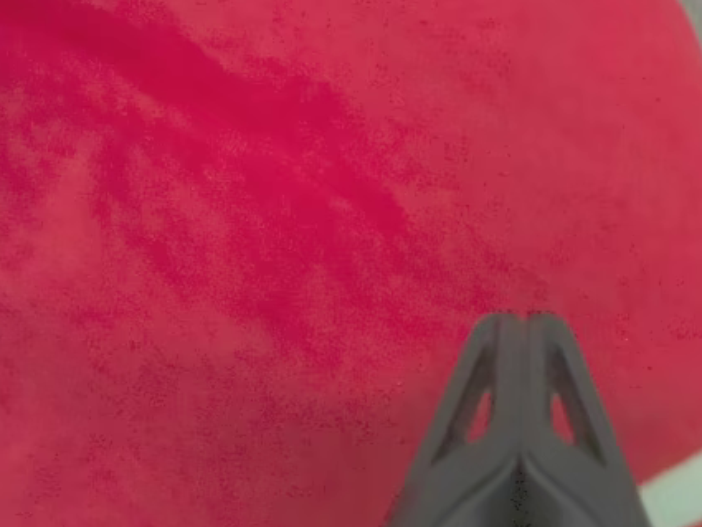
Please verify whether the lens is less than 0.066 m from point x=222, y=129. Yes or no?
no
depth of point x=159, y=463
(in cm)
It's about 15.1 cm away.
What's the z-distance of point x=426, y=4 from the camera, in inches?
It's roughly 6.4 in from the lens.
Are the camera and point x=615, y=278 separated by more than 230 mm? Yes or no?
no
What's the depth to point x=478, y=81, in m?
That's 0.159 m.
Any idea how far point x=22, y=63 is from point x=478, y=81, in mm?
Somewhere around 88 mm.
